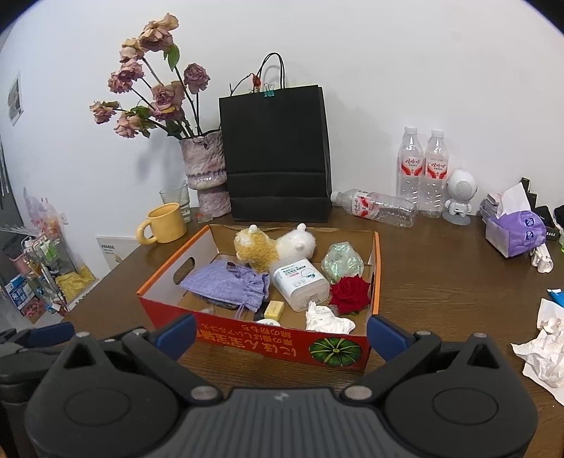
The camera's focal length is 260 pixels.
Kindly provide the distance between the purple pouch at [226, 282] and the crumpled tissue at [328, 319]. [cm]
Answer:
~16.4 cm
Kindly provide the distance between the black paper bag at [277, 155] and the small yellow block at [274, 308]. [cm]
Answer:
~37.1 cm
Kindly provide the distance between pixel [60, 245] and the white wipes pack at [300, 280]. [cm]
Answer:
~188.0 cm
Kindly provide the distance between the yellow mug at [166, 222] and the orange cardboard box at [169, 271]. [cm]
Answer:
~25.5 cm
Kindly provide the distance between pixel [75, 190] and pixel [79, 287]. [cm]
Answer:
~70.2 cm
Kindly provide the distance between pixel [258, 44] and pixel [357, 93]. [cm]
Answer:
~29.6 cm
